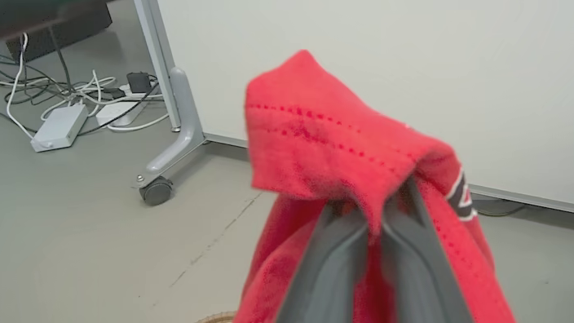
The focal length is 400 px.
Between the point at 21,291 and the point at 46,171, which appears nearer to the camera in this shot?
the point at 21,291

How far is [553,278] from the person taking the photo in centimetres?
61.8

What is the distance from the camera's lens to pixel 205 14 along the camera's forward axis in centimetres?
82.3

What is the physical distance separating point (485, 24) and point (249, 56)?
462mm

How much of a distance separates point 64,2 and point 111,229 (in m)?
0.89

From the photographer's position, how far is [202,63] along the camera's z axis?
2.953ft

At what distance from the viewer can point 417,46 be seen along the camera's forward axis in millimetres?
633

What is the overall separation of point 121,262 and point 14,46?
126.7 centimetres

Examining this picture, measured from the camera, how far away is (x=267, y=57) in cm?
80.3

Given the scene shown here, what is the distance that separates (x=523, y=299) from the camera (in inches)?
23.62

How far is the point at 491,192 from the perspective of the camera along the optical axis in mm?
716

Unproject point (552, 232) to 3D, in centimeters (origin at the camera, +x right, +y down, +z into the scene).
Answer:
(51.6, 14.3, 69.7)

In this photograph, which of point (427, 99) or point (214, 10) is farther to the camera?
point (214, 10)

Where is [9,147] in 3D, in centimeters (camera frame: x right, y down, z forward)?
(-75.6, -4.2, 126.1)

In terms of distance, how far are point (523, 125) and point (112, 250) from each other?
2.641ft

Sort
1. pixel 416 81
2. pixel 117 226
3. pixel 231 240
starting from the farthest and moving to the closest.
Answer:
pixel 117 226
pixel 231 240
pixel 416 81

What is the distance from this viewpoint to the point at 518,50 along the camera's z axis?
55.0cm

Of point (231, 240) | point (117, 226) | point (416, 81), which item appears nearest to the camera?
point (416, 81)

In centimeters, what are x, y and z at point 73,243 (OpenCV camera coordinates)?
(-41.5, 16.1, 89.4)

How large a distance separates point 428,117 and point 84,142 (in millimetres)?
963

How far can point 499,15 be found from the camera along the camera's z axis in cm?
53.9

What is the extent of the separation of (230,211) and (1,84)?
47.89 inches

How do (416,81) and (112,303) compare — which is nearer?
(416,81)
